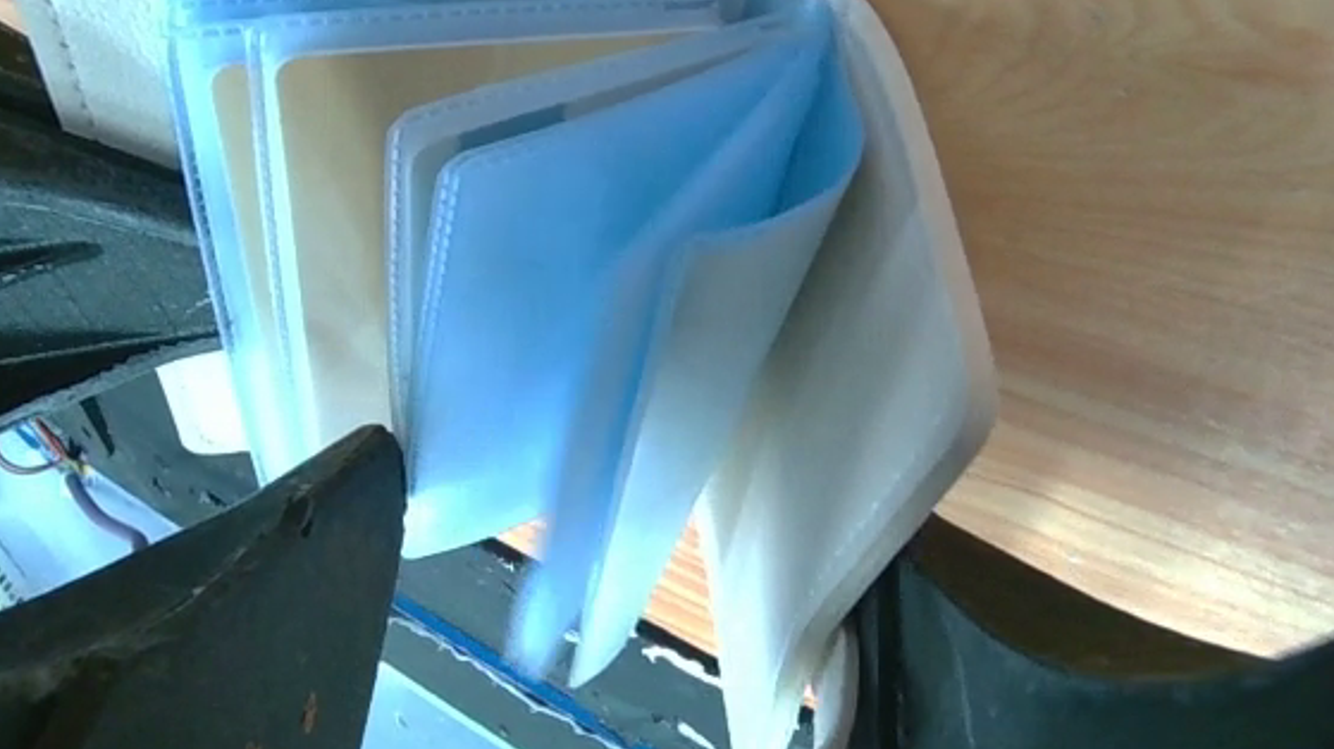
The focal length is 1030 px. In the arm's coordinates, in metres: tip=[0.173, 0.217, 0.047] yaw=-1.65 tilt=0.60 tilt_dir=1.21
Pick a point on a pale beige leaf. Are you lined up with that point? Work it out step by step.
Pale beige leaf: pixel (335, 165)
Where the gripper would land, going straight down: (600, 449)
Gap right in the image ≈ -0.023 m
Gap up in the image ≈ 0.049 m
Image right, in the arm's axes = (cos(yaw), sin(yaw)) = (cos(-1.65), sin(-1.65)) = (-0.079, -0.997)
Image up, in the arm's axes = (-sin(yaw), cos(yaw)) = (0.997, -0.079)
Move = gap right × image right + gap up × image up = -0.023 × (-0.079, -0.997) + 0.049 × (0.997, -0.079) = (0.051, 0.019) m
Goal = tip + move = (0.173, 0.217) + (0.051, 0.019) = (0.224, 0.236) m
Distance to move = √(0.051² + 0.019²) = 0.054 m
Lined up (within 0.02 m)? 0.054 ≥ 0.02, so no
